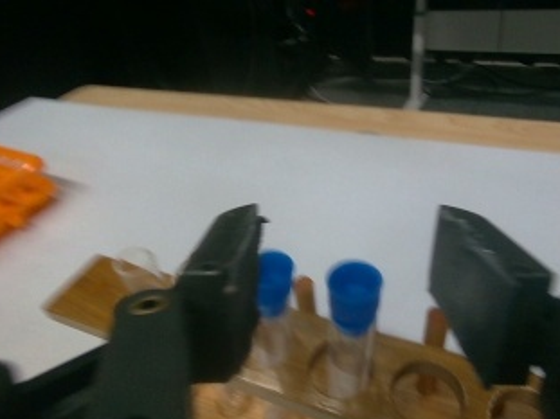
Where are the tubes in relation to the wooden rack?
The tubes are standing in holes in the wooden rack.
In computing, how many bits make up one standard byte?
Eight bits
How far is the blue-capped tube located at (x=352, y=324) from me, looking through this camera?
115 mm.
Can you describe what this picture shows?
A dark gripper is poised over a wooden rack holding clear tubes with blue caps on a white table, with an orange object at the left edge.
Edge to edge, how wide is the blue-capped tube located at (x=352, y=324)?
14 mm.
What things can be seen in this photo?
Gripper jaws, capped tubes, a wooden rack, an orange object, a white tabletop
